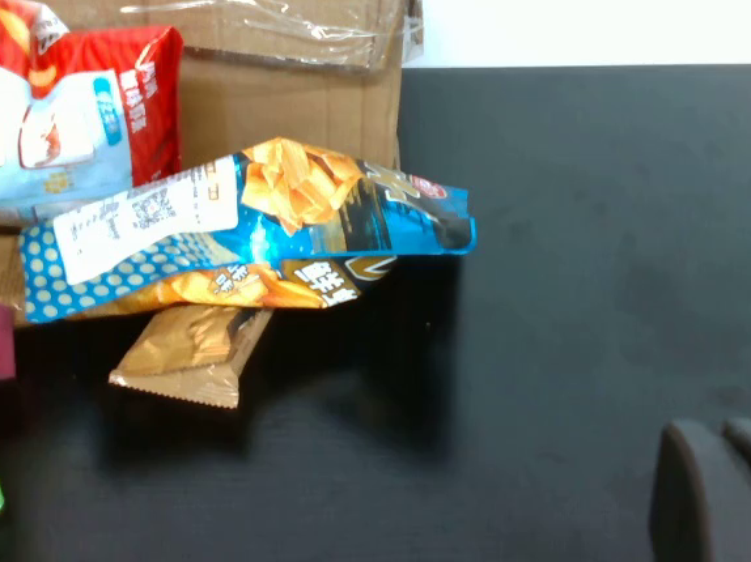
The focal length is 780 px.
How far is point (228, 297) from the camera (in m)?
0.36
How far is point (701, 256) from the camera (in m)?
0.47
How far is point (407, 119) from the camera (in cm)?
54.9
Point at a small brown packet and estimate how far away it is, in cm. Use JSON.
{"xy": [190, 353], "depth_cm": 36.2}
